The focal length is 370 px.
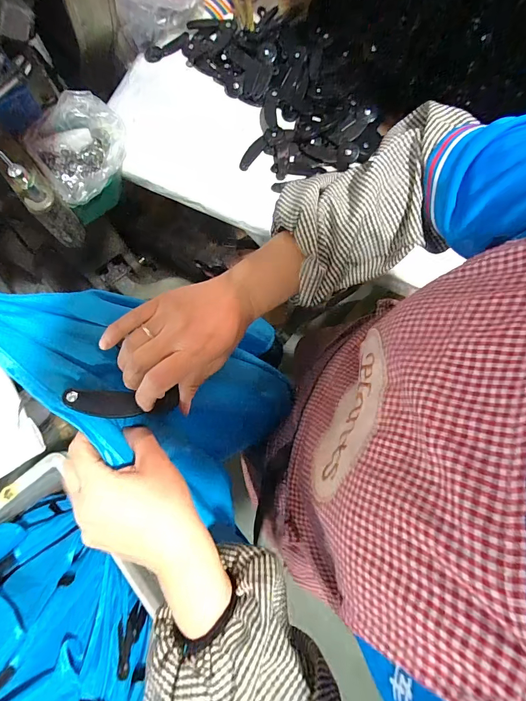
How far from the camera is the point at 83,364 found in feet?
1.03

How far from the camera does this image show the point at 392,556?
0.21 m

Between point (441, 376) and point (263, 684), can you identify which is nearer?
point (441, 376)

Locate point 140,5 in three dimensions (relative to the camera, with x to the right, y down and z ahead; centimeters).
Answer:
(-19.4, -54.7, 49.6)

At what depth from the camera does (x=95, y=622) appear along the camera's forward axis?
2.442 ft

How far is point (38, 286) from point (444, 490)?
1.41 metres

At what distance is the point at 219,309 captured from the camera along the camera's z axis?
30.9cm

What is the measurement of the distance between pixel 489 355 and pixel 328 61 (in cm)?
60.0

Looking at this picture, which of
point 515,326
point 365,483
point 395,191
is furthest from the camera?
point 395,191

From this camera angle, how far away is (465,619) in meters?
0.17

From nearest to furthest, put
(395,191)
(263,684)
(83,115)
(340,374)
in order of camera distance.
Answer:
(263,684) → (395,191) → (340,374) → (83,115)

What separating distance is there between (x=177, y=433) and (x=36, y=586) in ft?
1.98

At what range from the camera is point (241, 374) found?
40.5cm

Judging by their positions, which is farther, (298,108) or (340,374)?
(298,108)

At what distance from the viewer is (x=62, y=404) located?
0.988 ft

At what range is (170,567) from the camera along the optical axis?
11.26 inches

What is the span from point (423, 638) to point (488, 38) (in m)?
0.74

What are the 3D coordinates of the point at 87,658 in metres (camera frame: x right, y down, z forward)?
(-0.310, 0.518, 0.709)

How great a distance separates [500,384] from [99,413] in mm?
272

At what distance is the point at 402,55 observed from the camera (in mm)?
582

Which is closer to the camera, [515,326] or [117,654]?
[515,326]

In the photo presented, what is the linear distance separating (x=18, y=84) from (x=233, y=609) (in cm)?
58.4

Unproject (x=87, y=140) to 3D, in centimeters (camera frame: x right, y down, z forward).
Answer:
(-26.3, -31.7, 49.4)
